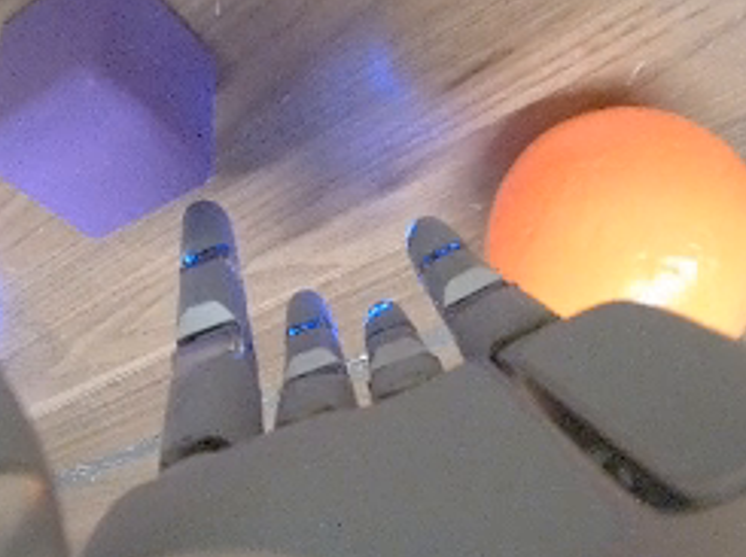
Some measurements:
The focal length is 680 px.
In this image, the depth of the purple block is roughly 14.4 cm.
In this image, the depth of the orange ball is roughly 16.5 cm.
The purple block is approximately 5.3 cm in width.
